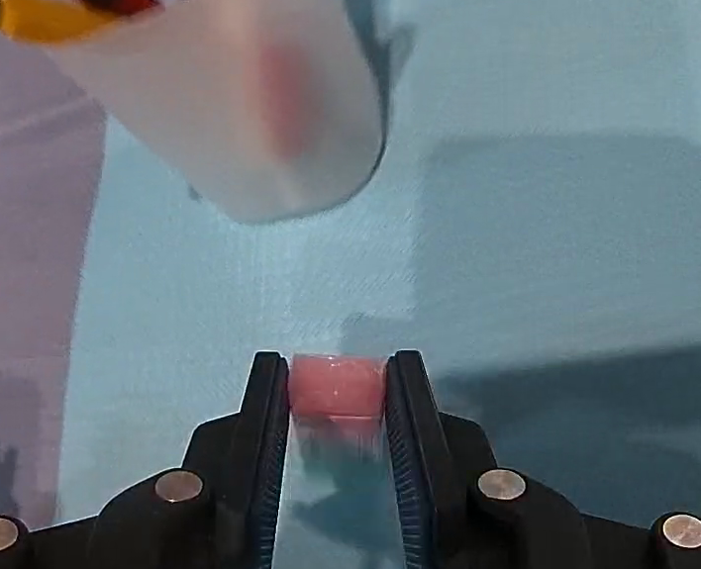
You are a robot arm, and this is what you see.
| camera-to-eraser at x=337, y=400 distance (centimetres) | 12.3 |
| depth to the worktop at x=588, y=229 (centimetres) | 16.3 |
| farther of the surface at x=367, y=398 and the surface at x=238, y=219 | surface at x=238, y=219 |
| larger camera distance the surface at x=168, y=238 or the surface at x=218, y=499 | surface at x=168, y=238 |
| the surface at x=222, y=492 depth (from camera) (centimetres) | 8.3 |
